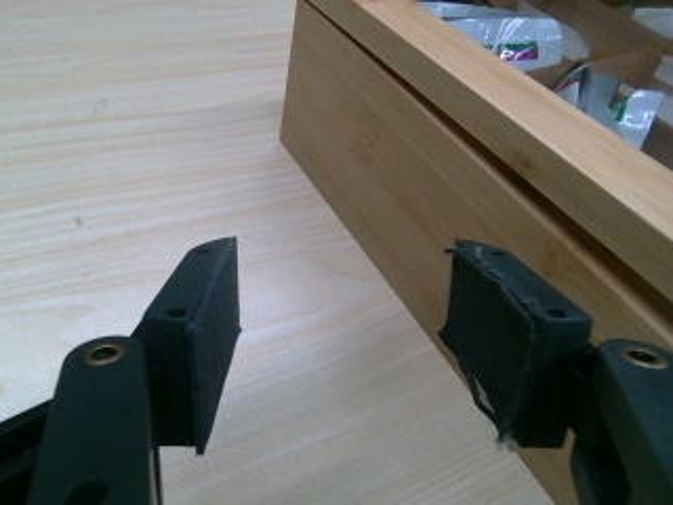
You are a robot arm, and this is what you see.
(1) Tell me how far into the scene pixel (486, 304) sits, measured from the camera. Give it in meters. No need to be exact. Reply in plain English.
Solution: The depth is 0.09 metres.
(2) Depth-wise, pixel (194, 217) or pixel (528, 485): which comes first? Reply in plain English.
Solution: Pretty sure it's pixel (528, 485).
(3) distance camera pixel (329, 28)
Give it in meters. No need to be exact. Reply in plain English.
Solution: I'd estimate 0.19 metres.
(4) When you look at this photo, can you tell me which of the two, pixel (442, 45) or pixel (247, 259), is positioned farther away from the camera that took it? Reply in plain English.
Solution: Pixel (247, 259) sits farther back.
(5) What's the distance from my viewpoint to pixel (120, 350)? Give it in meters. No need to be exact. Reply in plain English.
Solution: The camera is 0.07 metres from pixel (120, 350).
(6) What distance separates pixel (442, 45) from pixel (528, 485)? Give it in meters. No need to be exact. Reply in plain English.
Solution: I'd say 0.15 metres.
